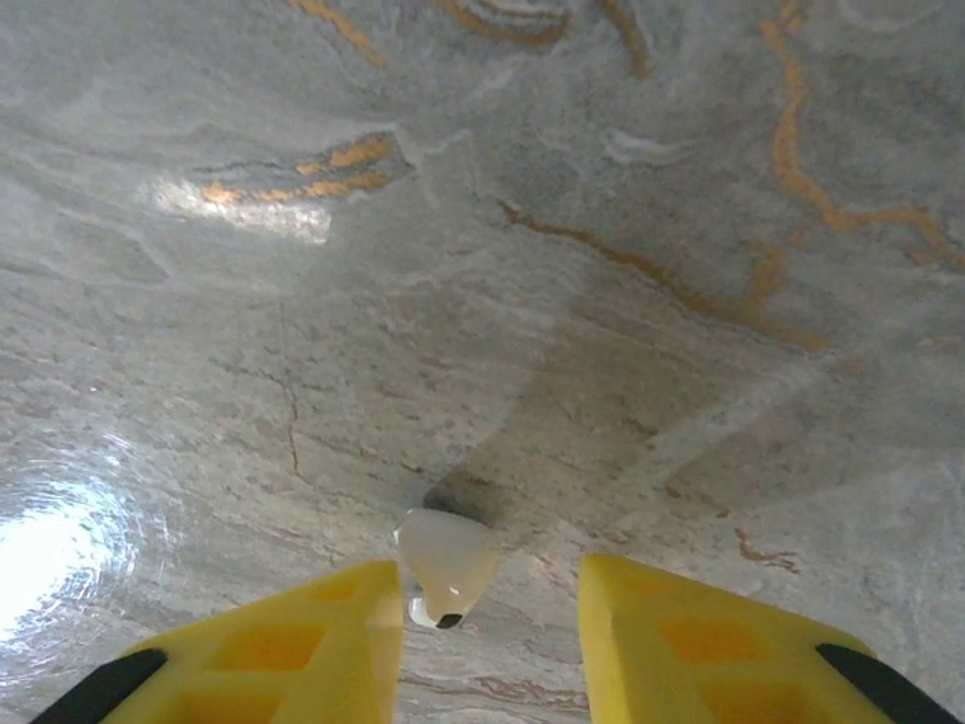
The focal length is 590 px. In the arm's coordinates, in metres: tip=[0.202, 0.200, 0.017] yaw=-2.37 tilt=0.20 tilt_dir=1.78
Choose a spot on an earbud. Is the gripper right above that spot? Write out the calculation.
Earbud: pixel (450, 554)
Going straight down, the gripper lands at: (493, 565)
Offset right in the image ≈ -0.007 m
Offset up in the image ≈ 0.004 m
Image right, in the arm's axes = (cos(yaw), sin(yaw)) = (cos(-2.37), sin(-2.37)) = (-0.717, -0.697)
Image up, in the arm's axes = (-sin(yaw), cos(yaw)) = (0.697, -0.717)
Move = offset right * image right + offset up * image up = -0.007 * (-0.717, -0.697) + 0.004 * (0.697, -0.717) = (0.008, 0.002) m
Goal = tip + move = (0.202, 0.200) + (0.008, 0.002) = (0.210, 0.202) m
Length of the move = sqrt(0.008^2 + 0.002^2) = 0.008 m
Lined up (within 0.02 m)? 0.008 < 0.02, so yes
